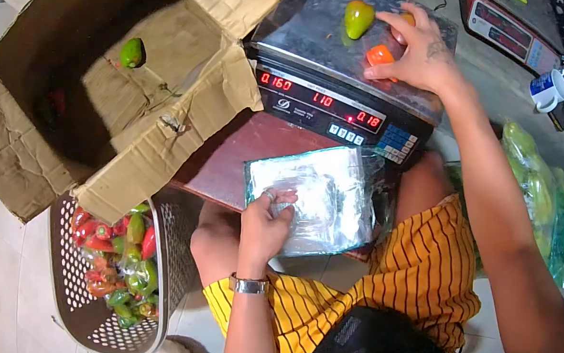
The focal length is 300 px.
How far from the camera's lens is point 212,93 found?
0.399 metres

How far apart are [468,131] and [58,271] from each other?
84.2 centimetres

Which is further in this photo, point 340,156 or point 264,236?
point 340,156

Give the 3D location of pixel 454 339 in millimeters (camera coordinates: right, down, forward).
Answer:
(300, 270, 384)

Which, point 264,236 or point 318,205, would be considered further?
point 318,205

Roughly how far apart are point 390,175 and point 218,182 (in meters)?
0.313

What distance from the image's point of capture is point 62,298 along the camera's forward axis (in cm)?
52.3

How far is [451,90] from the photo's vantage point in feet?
1.048

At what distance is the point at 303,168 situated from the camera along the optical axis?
0.523m

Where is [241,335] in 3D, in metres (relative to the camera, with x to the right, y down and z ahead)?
(-0.056, 0.232, 0.383)

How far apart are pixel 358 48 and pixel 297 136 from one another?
0.195 metres

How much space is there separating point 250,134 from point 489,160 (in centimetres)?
39.3

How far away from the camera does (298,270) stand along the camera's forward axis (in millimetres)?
1011

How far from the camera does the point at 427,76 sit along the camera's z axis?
0.339m

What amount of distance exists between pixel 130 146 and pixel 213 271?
0.239 metres

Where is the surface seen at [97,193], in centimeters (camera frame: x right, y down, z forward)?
(-25.7, 2.2, 35.4)

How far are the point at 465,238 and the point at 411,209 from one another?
0.115m

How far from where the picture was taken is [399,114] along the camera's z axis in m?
0.455

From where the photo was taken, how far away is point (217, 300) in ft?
1.479

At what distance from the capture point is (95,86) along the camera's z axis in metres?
0.508
